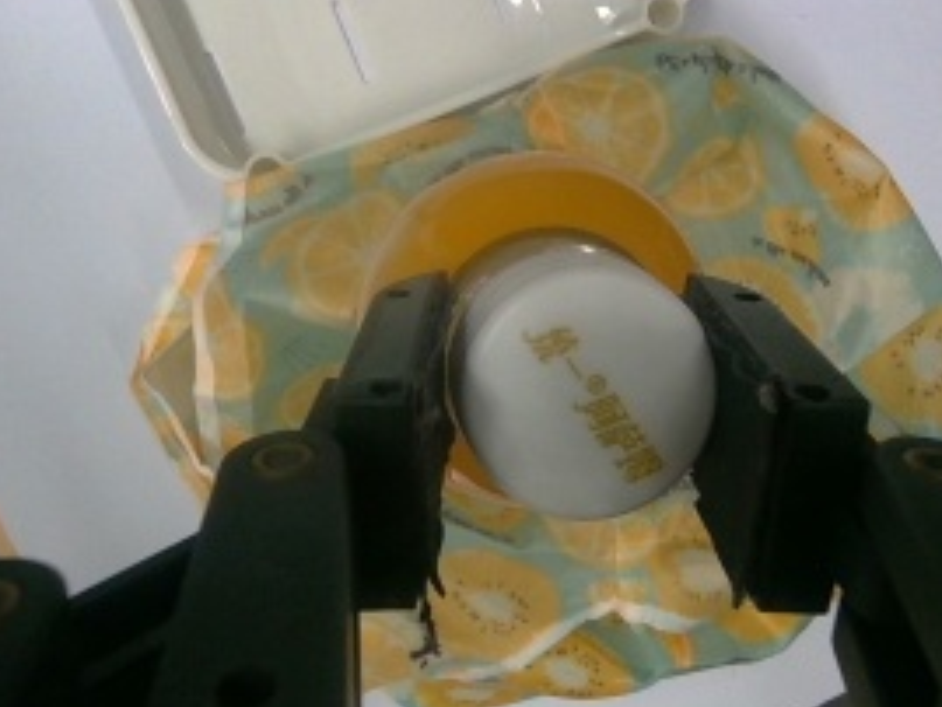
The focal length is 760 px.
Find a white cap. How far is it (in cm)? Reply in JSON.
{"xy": [586, 390], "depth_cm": 8.8}
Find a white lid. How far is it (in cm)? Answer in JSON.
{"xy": [344, 8], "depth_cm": 30.4}
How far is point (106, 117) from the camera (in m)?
0.30
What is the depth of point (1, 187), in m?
0.30
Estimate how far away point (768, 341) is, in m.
0.09
